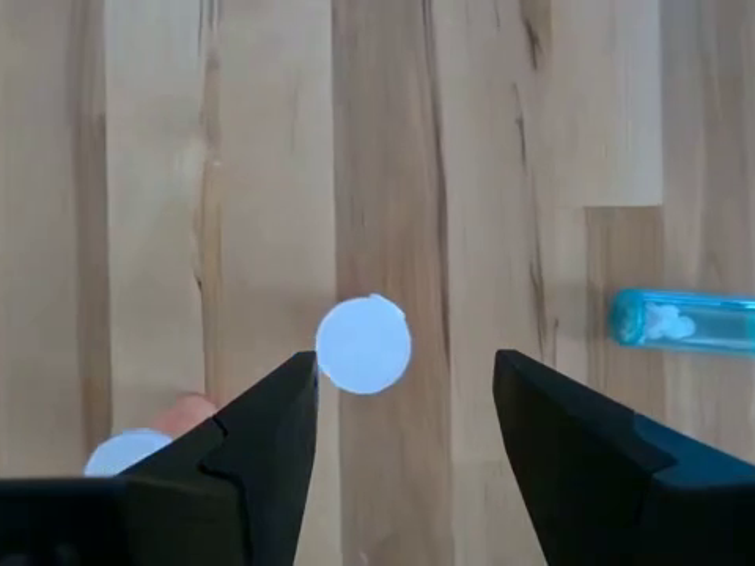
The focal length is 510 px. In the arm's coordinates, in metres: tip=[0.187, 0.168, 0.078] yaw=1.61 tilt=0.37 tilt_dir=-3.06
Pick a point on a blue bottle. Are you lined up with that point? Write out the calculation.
Blue bottle: at (710, 324)
Where the gripper would land: (406, 354)
Offset right in the image ≈ 0.121 m
Offset up in the image ≈ 0.003 m
Image right, in the arm's axes = (cos(yaw), sin(yaw)) = (cos(1.61), sin(1.61)) = (-0.039, 0.999)
Image up, in the arm's axes = (-sin(yaw), cos(yaw)) = (-0.999, -0.039)
Move = offset right · image right + offset up · image up = 0.121 · (-0.039, 0.999) + 0.003 · (-0.999, -0.039) = (-0.008, 0.121) m
Target = tip + move = (0.187, 0.168) + (-0.008, 0.121) = (0.179, 0.289) m
Distance to move = √((-0.008)² + 0.121²) = 0.121 m
Lined up (within 0.02 m)? 0.121 ≥ 0.02, so no
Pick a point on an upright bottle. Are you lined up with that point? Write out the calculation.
Upright bottle: at (364, 345)
Where the gripper would land: (406, 354)
Offset right in the image ≈ -0.011 m
Offset up in the image ≈ 0.002 m
Image right, in the arm's axes = (cos(yaw), sin(yaw)) = (cos(1.61), sin(1.61)) = (-0.039, 0.999)
Image up, in the arm's axes = (-sin(yaw), cos(yaw)) = (-0.999, -0.039)
Move = offset right · image right + offset up · image up = -0.011 · (-0.039, 0.999) + 0.002 · (-0.999, -0.039) = (-0.002, -0.011) m
Target = tip + move = (0.187, 0.168) + (-0.002, -0.011) = (0.185, 0.157) m
Distance to move = √((-0.002)² + (-0.011)²) = 0.011 m
Lined up (within 0.02 m)? 0.011 < 0.02, so yes
